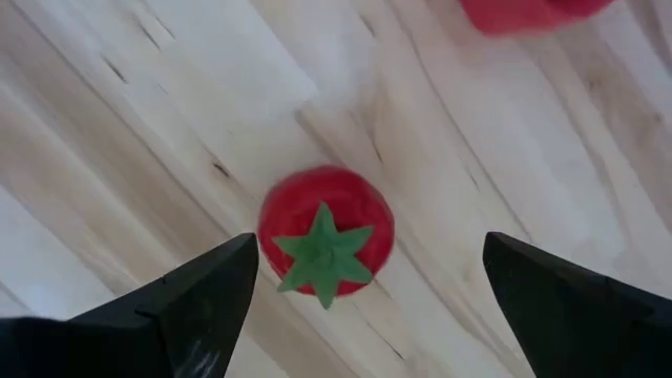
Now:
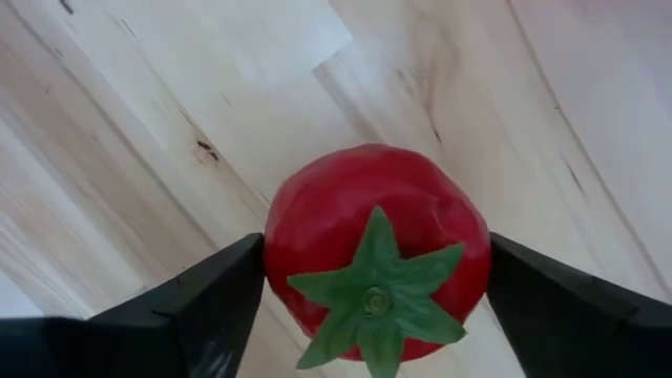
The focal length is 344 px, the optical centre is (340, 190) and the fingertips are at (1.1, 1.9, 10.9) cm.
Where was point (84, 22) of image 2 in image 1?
[135, 89]
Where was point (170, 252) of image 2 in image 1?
[194, 238]
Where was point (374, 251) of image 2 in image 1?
[322, 228]
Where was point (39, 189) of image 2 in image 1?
[102, 201]
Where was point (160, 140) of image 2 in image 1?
[186, 163]
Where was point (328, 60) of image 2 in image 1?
[300, 105]
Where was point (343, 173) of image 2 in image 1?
[305, 184]
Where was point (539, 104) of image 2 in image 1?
[447, 133]
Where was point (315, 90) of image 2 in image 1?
[292, 126]
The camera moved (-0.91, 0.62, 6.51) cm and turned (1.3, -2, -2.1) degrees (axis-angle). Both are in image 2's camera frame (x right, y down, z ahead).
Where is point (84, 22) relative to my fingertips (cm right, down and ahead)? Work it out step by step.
Match in image 1: (135, 89)
Lens distortion: small
With the camera's turn undone = (135, 89) rotated by (-1.3, 2, 2.1) degrees = (156, 92)
Disparity in x = 156 - 84 = 72 px
Pixels from centre = 156 - 340 = -184 px
Depth = (focal length · move right - pixels from centre · move ahead) / disparity = (344 · (-0.91) - (-184) · 6.51) / 72 = (-313.04 - (-1197.84)) / 72 = 884.8 / 72 = 12.3 cm
Right of the camera ≈ -9.3 cm
Down from the camera ≈ -6.1 cm
Offset = (right, down, depth) - fingertips = (-9.3, -6.1, 12.3) - (1.1, 1.9, 10.9) = (-10.4, -8.0, 1.4) cm
Is that point where the fingertips would close? no
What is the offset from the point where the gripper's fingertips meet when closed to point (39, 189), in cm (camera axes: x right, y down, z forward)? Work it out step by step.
Match in image 1: (102, 201)
Lens distortion: small
With the camera's turn undone = (102, 201) rotated by (-1.3, 2, 2.1) degrees = (119, 200)
Disparity in x = 119 - 39 = 80 px
Pixels from centre = 119 - 340 = -221 px
Depth = (focal length · move right - pixels from centre · move ahead) / disparity = (344 · (-0.91) - (-221) · 6.51) / 80 = (-313.04 - (-1438.71)) / 80 = 1125.67 / 80 = 14.1 cm
Right of the camera ≈ -12.5 cm
Down from the camera ≈ -0.1 cm
Offset = (right, down, depth) - fingertips = (-12.5, -0.1, 14.1) - (1.1, 1.9, 10.9) = (-13.6, -2.0, 3.2) cm
Is that point where the fingertips would close? no
